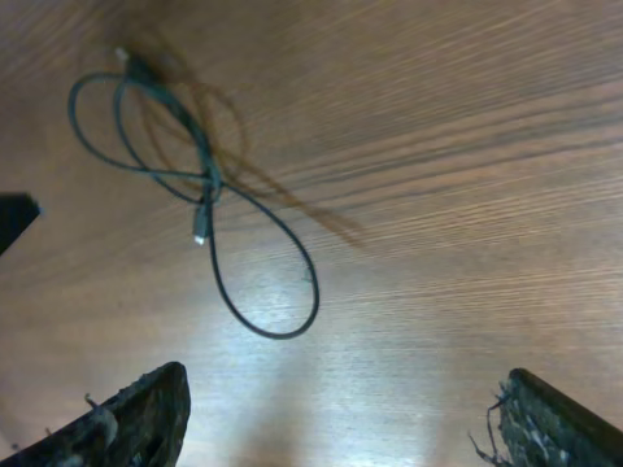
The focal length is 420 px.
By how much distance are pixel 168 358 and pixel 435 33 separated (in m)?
0.396

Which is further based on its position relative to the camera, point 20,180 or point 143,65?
point 20,180

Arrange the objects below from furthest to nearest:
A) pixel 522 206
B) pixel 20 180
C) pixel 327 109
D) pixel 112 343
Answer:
1. pixel 112 343
2. pixel 20 180
3. pixel 327 109
4. pixel 522 206

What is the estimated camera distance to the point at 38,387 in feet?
2.138

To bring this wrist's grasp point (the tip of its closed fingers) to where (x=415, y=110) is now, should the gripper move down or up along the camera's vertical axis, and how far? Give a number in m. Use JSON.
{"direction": "up", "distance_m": 0.101}

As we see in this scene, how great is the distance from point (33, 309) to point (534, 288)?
568mm

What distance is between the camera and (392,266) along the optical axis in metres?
0.272

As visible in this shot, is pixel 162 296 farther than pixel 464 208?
Yes

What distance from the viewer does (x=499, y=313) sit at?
249 mm

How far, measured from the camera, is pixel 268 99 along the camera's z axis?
0.265 metres

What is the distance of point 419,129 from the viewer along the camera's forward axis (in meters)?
0.227

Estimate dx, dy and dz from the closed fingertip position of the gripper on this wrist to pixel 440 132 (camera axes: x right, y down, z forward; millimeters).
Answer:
(61, -89, 128)

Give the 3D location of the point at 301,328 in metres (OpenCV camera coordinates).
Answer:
(-0.007, 0.076, 0.337)

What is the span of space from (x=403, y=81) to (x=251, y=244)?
0.544 ft

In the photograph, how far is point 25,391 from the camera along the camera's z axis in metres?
0.684

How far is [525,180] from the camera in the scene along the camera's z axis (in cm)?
21.1

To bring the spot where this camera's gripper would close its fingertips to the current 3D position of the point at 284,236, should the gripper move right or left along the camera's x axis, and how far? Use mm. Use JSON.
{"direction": "left", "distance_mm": 27}

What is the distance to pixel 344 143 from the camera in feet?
0.828

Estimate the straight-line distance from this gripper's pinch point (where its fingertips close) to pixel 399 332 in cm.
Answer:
20.9

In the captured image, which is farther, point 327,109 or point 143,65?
point 143,65

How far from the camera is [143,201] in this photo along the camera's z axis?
36.3cm

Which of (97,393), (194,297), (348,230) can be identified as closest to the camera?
(348,230)

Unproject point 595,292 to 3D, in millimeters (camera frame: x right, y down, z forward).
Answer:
(155, 32, 216)

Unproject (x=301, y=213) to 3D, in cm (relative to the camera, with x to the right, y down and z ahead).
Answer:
(-0.6, -1.4, 29.0)

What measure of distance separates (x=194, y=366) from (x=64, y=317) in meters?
0.194

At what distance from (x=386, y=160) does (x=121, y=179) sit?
234 mm

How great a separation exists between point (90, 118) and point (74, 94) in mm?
21
